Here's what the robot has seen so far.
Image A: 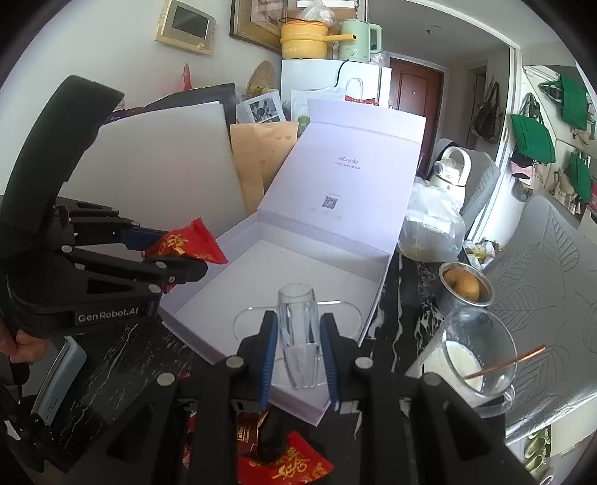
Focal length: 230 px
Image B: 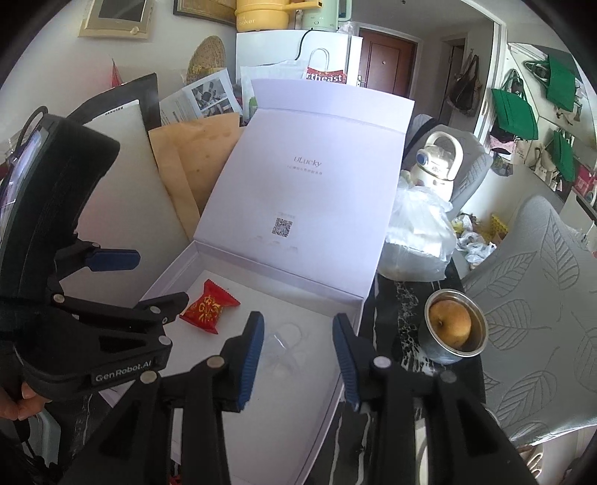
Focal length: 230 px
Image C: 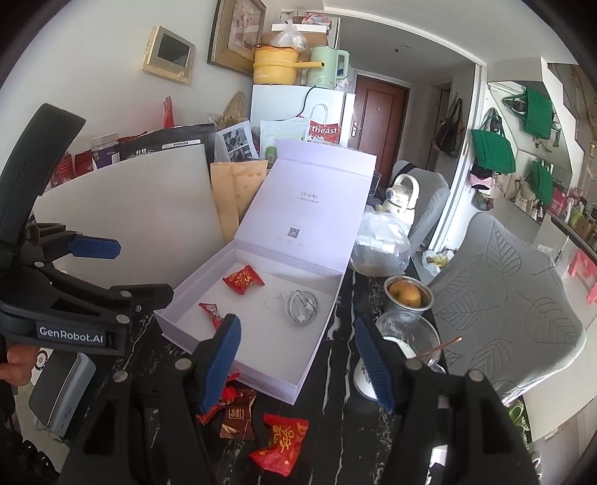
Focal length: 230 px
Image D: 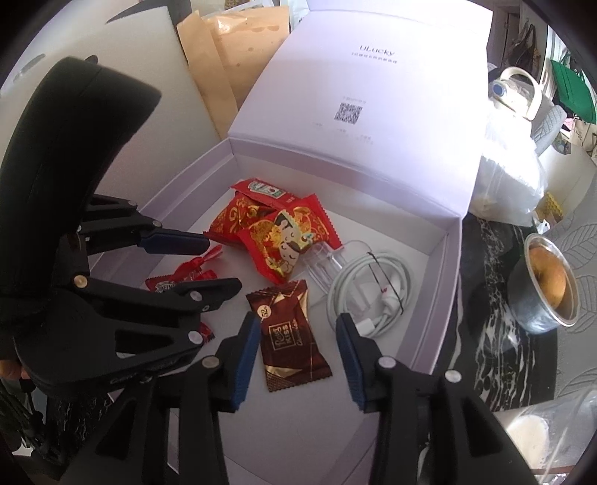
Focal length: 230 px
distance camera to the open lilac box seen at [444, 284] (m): 0.120
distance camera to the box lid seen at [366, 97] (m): 0.151
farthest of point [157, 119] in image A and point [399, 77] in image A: point [399, 77] in image A
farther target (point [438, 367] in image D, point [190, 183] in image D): point [190, 183] in image D
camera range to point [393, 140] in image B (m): 0.255
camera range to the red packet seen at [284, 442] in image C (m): 0.186
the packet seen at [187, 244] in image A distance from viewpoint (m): 0.157
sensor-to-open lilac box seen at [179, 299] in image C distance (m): 0.325
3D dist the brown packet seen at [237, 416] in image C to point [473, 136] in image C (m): 2.200
